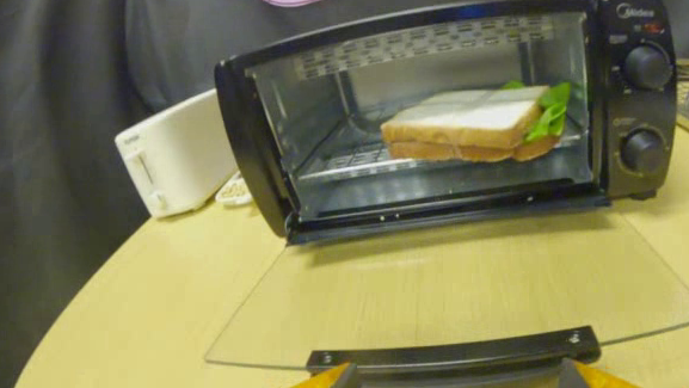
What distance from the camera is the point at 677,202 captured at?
0.819ft

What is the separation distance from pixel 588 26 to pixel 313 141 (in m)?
0.24

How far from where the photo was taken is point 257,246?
39.6 centimetres

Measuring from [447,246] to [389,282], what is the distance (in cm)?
5.9

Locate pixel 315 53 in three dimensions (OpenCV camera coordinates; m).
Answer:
(-0.024, -0.106, 0.246)

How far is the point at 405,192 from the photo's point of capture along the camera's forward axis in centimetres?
30.9

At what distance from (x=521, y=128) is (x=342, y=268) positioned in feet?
0.60

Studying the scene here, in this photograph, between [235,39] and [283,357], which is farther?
[235,39]

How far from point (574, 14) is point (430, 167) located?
17.1 cm

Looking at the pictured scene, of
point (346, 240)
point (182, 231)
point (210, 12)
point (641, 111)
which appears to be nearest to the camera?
point (641, 111)

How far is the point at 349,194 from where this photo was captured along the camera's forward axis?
0.33 meters

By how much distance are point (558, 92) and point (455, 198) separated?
123 mm

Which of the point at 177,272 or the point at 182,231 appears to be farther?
the point at 182,231

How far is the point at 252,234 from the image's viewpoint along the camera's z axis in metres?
0.43

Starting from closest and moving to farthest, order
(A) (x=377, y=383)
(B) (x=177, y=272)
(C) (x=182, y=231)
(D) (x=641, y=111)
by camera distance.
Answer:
(A) (x=377, y=383) < (D) (x=641, y=111) < (B) (x=177, y=272) < (C) (x=182, y=231)

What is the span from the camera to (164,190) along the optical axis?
1.780 feet

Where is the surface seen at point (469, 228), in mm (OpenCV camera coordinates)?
(104, 33, 312)

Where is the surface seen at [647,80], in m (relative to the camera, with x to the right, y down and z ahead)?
(0.186, -0.092, 0.187)

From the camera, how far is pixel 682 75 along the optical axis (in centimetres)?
34.2

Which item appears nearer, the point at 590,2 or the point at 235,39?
the point at 590,2

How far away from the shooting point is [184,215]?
58.0 centimetres

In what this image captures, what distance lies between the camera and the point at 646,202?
267mm

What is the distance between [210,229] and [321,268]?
8.93 inches
